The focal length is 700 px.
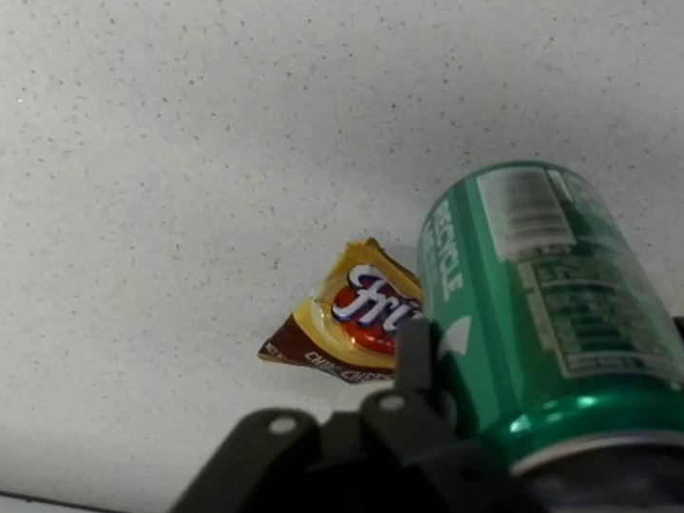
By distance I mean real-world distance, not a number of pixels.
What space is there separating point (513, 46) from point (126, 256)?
284mm

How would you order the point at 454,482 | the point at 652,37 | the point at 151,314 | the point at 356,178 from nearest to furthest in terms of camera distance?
the point at 454,482 → the point at 652,37 → the point at 356,178 → the point at 151,314

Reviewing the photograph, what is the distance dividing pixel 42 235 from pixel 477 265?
0.40 meters

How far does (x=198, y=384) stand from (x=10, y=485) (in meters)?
0.20

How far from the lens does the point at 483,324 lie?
0.424ft

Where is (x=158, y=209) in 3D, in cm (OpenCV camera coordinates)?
(-11.6, -3.0, 46.8)

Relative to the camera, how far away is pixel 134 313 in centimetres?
50.9

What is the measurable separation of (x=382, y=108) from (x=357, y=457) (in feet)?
1.09

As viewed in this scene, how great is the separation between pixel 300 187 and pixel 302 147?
2.7 cm

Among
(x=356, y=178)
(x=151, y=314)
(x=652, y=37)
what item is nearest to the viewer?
(x=652, y=37)

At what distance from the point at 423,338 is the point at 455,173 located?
30.6cm

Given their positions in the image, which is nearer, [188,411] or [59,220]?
[59,220]

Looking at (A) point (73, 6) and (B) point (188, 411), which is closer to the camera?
(A) point (73, 6)

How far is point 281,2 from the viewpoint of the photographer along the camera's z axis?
0.40m

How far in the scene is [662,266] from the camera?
46.9 cm

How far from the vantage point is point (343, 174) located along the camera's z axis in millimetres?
447

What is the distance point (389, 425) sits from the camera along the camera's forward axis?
11.6cm

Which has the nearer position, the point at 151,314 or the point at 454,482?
the point at 454,482

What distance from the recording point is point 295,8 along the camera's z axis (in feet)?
1.31

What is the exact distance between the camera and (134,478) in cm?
59.3

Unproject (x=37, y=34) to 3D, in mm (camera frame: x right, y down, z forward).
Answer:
(-167, -123, 417)

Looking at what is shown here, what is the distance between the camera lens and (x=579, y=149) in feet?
1.41

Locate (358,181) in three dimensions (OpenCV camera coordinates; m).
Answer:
(0.011, -0.048, 0.450)
